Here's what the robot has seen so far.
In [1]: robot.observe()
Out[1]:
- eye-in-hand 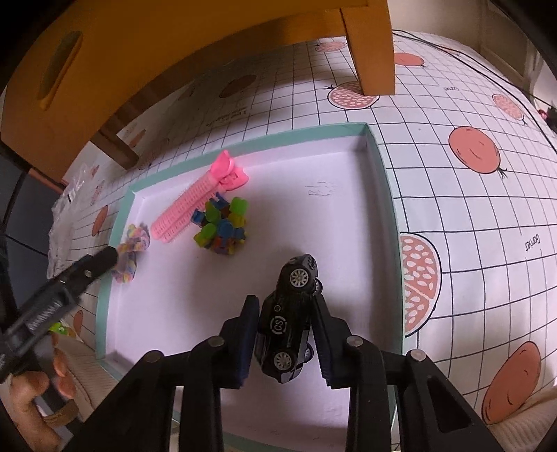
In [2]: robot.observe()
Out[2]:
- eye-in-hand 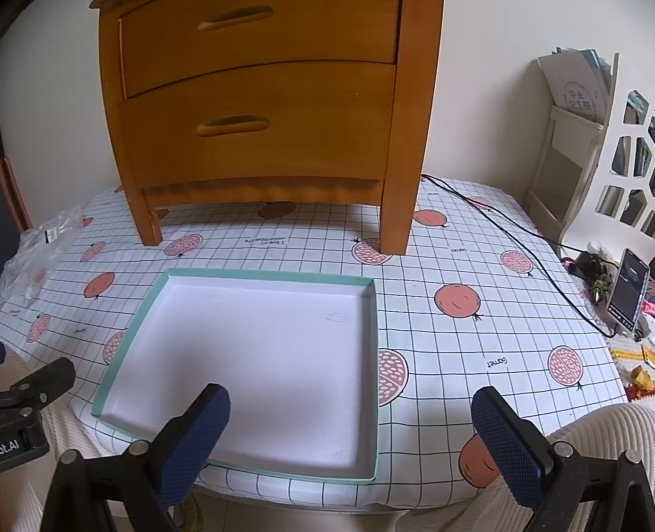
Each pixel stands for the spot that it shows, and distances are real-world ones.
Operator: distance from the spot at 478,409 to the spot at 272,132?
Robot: Roughly 34.7 cm.
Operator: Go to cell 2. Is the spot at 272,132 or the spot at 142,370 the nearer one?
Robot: Closer: the spot at 142,370
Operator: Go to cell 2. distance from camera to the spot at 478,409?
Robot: It's 9.1 cm away.
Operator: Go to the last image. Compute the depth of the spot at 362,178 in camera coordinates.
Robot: Its depth is about 35.8 cm.
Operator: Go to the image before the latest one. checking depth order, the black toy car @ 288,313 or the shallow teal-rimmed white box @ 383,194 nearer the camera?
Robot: The black toy car, it seems.
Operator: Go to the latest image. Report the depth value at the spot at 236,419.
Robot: The depth is 24.0 cm.
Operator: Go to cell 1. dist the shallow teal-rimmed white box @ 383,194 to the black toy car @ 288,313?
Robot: About 9.5 cm.
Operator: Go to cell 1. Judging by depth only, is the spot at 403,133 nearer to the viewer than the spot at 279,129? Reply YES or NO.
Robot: YES
